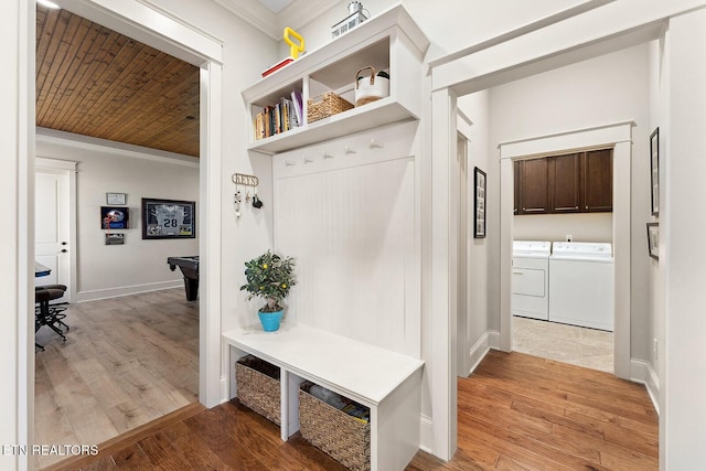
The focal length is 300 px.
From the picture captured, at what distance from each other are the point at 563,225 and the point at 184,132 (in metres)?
6.07

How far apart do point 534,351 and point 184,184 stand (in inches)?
270

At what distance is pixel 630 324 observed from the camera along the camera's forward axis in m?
2.47

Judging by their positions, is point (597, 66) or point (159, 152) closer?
point (597, 66)

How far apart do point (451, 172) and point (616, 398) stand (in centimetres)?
219

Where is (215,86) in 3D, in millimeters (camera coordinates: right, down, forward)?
(-946, -1026, 2072)

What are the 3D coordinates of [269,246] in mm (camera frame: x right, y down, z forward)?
(-685, 91, 2473)

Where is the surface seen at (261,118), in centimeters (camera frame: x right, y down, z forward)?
(-67, -87, 223)

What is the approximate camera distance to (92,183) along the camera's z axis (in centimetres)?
522

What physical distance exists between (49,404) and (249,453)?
162 cm

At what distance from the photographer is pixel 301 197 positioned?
2.28m

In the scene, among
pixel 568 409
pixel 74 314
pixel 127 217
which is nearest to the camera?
pixel 568 409

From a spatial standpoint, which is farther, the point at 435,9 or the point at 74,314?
the point at 74,314

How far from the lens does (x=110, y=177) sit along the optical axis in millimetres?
5449

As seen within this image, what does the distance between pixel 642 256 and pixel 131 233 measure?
735cm

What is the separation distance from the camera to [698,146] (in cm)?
105

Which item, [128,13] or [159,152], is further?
[159,152]

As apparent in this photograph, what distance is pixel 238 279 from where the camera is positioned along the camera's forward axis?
2.25 m

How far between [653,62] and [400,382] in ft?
9.32

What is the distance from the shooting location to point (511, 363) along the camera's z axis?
2.84 meters

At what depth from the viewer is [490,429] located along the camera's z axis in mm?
1884

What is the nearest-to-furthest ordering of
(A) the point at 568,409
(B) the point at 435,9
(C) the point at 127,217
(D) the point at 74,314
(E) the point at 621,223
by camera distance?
(B) the point at 435,9
(A) the point at 568,409
(E) the point at 621,223
(D) the point at 74,314
(C) the point at 127,217

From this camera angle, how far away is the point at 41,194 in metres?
4.86
